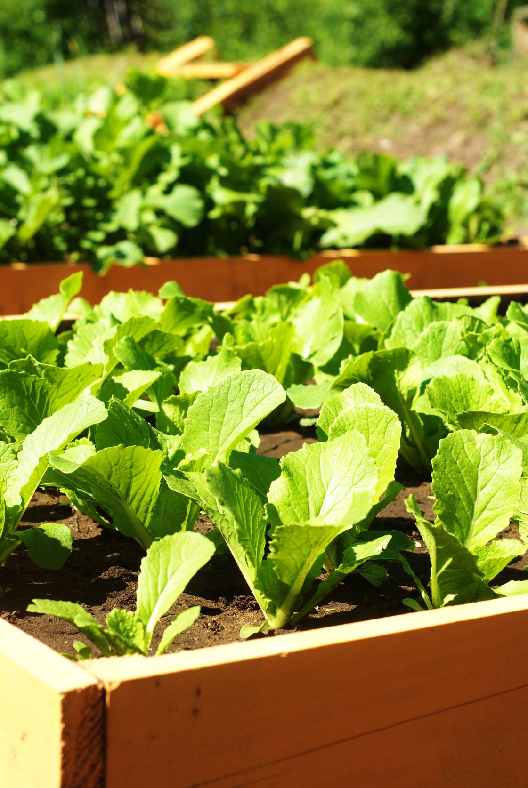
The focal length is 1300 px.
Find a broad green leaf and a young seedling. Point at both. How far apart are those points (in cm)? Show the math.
Broad green leaf: pixel (125, 490), depth ≈ 106.7 cm
Young seedling: pixel (149, 601), depth ≈ 96.6 cm
Offset in the image plane ≈ 8.0 cm
Depth offset = 106.7 - 96.6 = 10.1 cm
Total distance = sqrt(offset in the image plane^2 + depth offset^2) = sqrt(8.0^2 + 10.1^2) = 12.9 cm
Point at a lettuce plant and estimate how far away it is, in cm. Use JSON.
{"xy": [305, 505], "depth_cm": 104.4}
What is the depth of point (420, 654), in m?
0.941
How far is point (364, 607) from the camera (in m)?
1.074
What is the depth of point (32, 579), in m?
1.104
